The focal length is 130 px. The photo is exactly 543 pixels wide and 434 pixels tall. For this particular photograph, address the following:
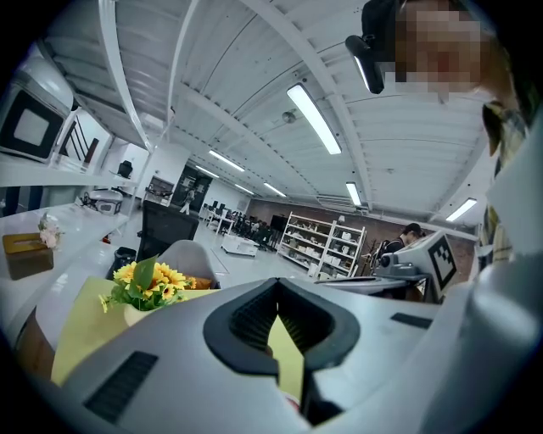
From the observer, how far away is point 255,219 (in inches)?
191.62

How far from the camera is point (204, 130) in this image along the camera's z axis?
2775mm

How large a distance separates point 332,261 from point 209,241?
3763 mm

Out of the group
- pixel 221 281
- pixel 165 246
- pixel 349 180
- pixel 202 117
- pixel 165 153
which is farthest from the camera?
pixel 165 153

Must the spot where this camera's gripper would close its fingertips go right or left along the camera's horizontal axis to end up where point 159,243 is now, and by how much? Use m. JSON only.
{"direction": "left", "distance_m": 0.989}

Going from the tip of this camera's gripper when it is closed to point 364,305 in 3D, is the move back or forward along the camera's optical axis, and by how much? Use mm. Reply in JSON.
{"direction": "back", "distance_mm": 58}

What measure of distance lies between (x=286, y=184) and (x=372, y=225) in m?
3.254

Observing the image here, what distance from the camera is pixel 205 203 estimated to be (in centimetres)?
430.3

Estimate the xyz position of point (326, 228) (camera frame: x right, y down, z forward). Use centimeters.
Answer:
(187.5, 44.3, 428.2)

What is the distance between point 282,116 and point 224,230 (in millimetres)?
4181

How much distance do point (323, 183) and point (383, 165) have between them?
6.206 ft

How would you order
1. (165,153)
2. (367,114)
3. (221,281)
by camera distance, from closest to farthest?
(367,114), (221,281), (165,153)

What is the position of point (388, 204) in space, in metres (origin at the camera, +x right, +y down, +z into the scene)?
(3.378, -0.327, 3.000)

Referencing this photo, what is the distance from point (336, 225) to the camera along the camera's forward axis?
3937 millimetres

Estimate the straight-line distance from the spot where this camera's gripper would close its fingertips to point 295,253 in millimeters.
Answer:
4815

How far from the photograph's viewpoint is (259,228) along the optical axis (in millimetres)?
4758

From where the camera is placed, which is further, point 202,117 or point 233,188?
point 233,188

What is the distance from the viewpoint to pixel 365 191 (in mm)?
2618

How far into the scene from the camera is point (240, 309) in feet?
0.201

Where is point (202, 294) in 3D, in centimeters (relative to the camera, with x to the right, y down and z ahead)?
(-28.0, 31.5, 42.7)

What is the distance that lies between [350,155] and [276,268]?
3.257 metres

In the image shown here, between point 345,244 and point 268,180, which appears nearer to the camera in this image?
point 345,244

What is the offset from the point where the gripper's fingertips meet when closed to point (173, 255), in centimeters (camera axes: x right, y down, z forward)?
(-71.2, 23.0, 64.8)

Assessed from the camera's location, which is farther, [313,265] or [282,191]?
[282,191]

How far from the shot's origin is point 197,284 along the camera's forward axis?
28.75 inches

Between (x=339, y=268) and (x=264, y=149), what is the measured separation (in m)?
3.902

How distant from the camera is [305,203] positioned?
479.3 cm
